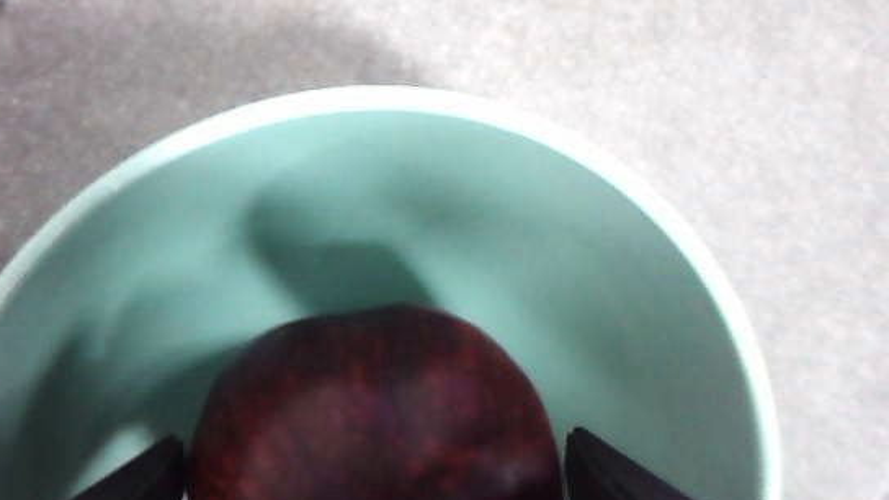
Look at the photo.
Q: In the image, to point at the teal bowl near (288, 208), up or down for the end effector?
[A] down [B] up
A: B
Q: In this picture, the teal bowl is left of the gripper or right?
[A] right [B] left
A: B
Q: What's the camera depth reading for the red apple?
[A] 10 centimetres [B] 16 centimetres [C] 6 centimetres
A: A
Q: Tell me how far into the scene the teal bowl sits, measured from the camera.
[A] 13 centimetres [B] 6 centimetres
A: A
